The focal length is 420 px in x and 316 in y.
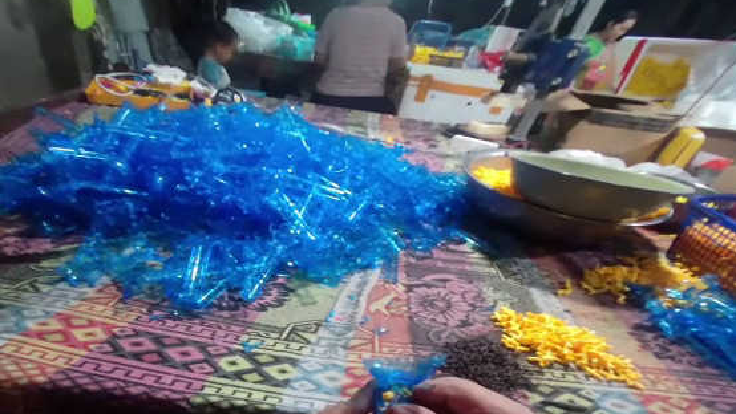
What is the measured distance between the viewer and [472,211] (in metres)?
0.77

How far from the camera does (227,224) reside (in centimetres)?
56.2

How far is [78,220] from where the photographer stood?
1.741 ft

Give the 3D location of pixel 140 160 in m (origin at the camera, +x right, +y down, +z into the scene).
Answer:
(-0.299, -0.078, 0.571)

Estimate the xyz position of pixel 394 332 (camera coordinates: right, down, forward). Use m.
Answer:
(0.029, 0.177, 0.428)

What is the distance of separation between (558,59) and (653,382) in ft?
3.34

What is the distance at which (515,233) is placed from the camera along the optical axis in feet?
2.49

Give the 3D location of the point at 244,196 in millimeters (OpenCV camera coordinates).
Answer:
(-163, -16, 566)

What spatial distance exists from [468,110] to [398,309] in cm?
222.1

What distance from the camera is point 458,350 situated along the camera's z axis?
0.41 metres

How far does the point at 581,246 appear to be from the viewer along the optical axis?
29.34 inches

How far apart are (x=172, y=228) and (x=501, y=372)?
455 millimetres

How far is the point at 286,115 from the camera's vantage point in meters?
0.70

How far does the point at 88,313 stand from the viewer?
0.37 m

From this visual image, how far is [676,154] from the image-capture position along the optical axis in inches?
48.42
